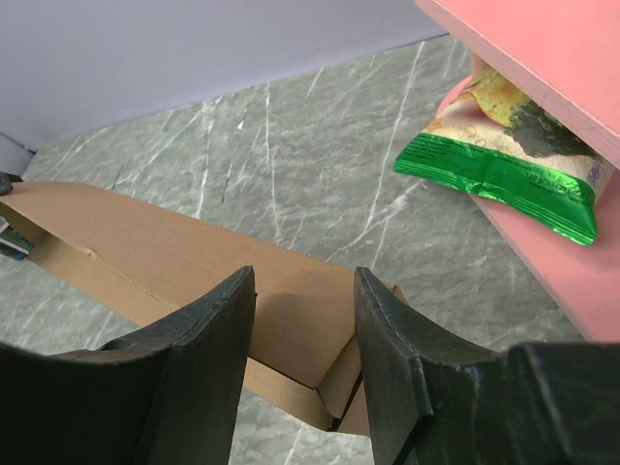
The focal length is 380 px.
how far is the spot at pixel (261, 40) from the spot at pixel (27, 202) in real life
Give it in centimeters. Approximately 44.0cm
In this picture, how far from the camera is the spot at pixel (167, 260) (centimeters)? Approximately 18.6cm
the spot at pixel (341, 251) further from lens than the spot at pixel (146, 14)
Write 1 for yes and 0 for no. 0
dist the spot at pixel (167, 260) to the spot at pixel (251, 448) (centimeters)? Approximately 22.3cm
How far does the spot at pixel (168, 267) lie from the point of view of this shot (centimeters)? Approximately 17.9cm
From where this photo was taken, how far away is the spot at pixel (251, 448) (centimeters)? Approximately 32.5cm
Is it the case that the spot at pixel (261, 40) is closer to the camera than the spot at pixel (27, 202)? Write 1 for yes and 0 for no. 0
